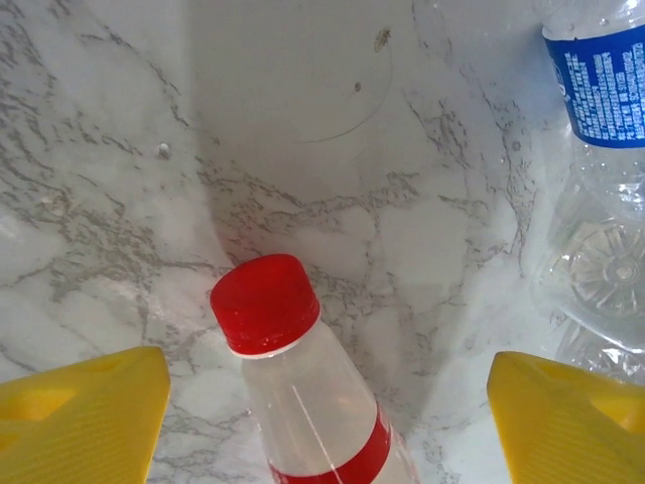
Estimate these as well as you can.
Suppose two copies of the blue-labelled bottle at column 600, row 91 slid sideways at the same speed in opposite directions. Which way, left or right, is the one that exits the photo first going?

Right.

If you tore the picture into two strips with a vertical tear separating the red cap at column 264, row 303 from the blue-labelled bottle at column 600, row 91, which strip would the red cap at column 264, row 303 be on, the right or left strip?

Left.

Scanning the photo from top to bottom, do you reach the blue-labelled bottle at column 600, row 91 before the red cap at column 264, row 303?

Yes.

